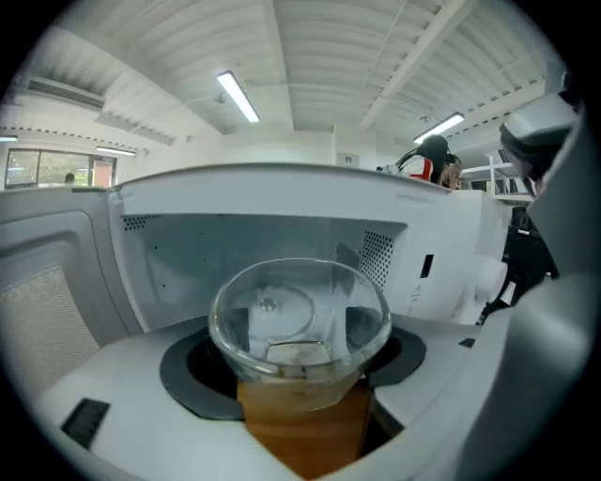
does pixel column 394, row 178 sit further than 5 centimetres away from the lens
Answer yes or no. yes
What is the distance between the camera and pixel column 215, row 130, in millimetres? 2457 millimetres
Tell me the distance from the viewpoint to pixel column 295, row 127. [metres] 2.757 metres
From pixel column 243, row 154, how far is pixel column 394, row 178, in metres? 3.622 metres
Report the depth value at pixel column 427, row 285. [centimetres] 9.3 centimetres
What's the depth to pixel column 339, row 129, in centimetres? 260.6 centimetres
